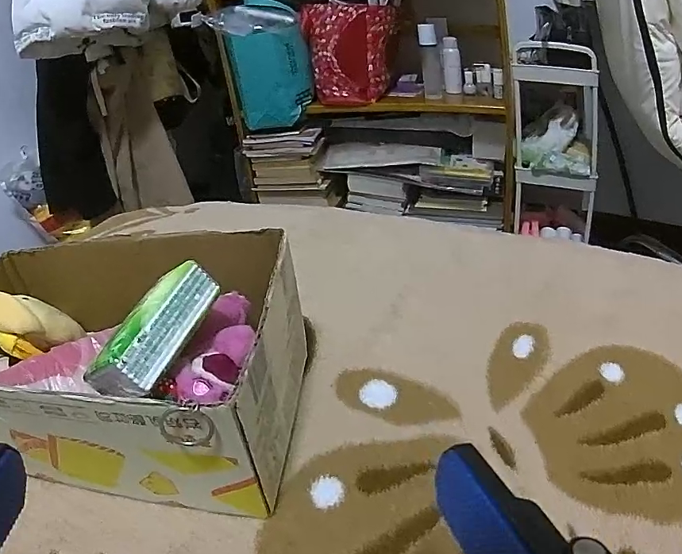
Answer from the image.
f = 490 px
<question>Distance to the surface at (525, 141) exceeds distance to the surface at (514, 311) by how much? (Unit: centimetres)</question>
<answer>63.2 cm</answer>
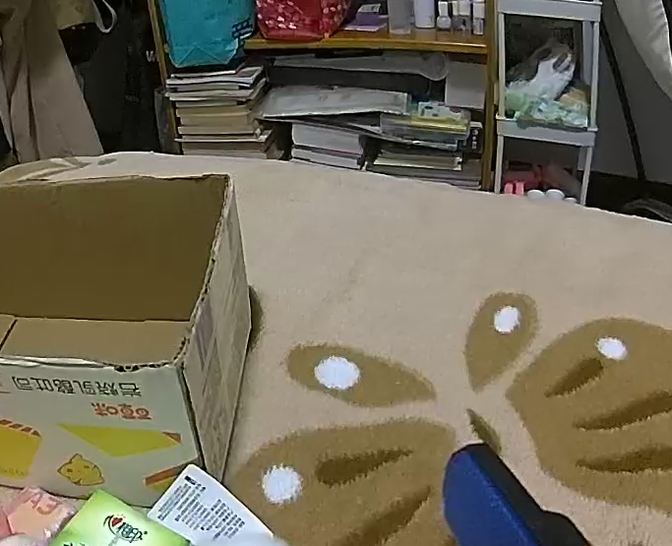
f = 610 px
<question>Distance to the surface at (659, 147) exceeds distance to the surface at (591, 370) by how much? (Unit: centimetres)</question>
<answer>93.5 cm</answer>
